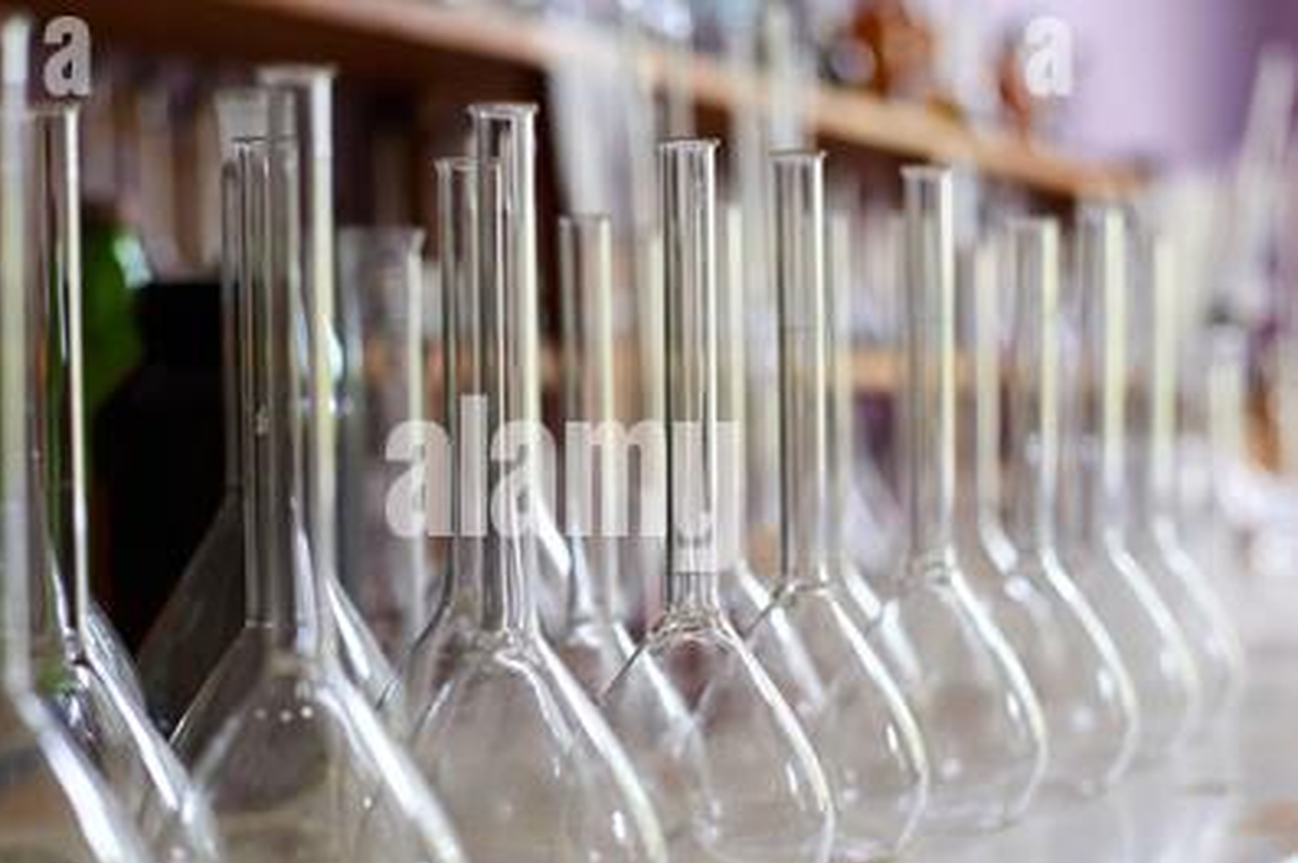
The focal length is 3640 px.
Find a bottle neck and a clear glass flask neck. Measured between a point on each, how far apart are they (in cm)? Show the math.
Bottle neck: pixel (511, 361), depth ~ 91.9 cm
Clear glass flask neck: pixel (691, 377), depth ~ 96.4 cm
Difference in the image plane ~ 4.7 cm
Depth difference = 96.4 - 91.9 = 4.5 cm
Total distance = sqrt(difference in the image plane**2 + depth difference**2) = sqrt(4.7**2 + 4.5**2) = 6.5 cm
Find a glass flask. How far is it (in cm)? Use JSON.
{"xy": [511, 675], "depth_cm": 92.2}
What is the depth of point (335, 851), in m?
0.887
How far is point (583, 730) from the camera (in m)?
0.914
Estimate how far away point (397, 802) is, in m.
0.868
